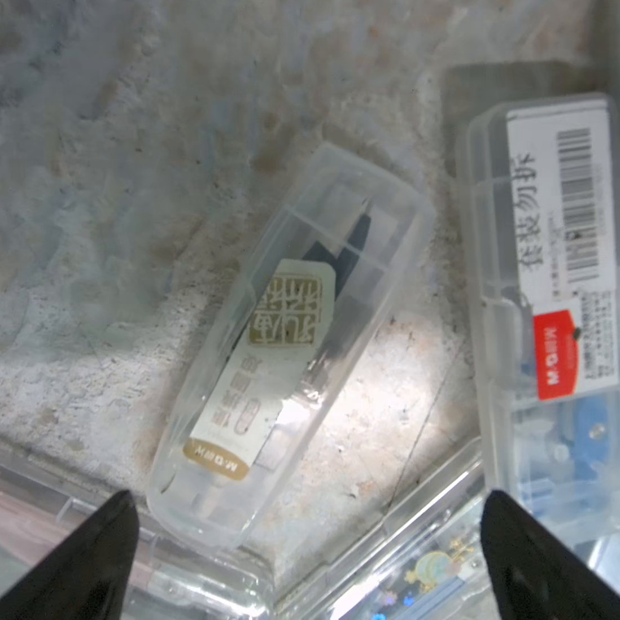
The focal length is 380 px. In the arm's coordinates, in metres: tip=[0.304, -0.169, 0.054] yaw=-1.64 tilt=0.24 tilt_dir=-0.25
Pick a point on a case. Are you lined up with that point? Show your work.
Case: pixel (347, 232)
Going straight down, the gripper lands at: (303, 405)
Gap right in the image ~ 0.015 m
Gap up in the image ~ 0.058 m
Image right, in the arm's axes = (cos(yaw), sin(yaw)) = (cos(-1.64), sin(-1.64)) = (-0.069, -0.998)
Image up, in the arm's axes = (-sin(yaw), cos(yaw)) = (0.998, -0.069)
Move = gap right * image right + gap up * image up = 0.015 * (-0.069, -0.998) + 0.058 * (0.998, -0.069) = (0.057, -0.019) m
New position = tip + move = (0.304, -0.169) + (0.057, -0.019) = (0.361, -0.188) m
Distance to move = sqrt(0.057**2 + (-0.019)**2) = 0.060 m
Lined up (within 0.02 m)? 0.060 >= 0.02, so no
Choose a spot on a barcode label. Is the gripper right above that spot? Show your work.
Barcode label: pixel (573, 141)
Going straight down, the gripper lands at: (303, 405)
Gap right in the image ~ 0.074 m
Gap up in the image ~ 0.083 m
Image right, in the arm's axes = (cos(yaw), sin(yaw)) = (cos(-1.64), sin(-1.64)) = (-0.069, -0.998)
Image up, in the arm's axes = (-sin(yaw), cos(yaw)) = (0.998, -0.069)
Move = gap right * image right + gap up * image up = 0.074 * (-0.069, -0.998) + 0.083 * (0.998, -0.069) = (0.078, -0.080) m
New position = tip + move = (0.304, -0.169) + (0.078, -0.080) = (0.382, -0.249) m
Distance to move = sqrt(0.078**2 + (-0.080)**2) = 0.112 m
Lined up (within 0.02 m)? 0.112 >= 0.02, so no
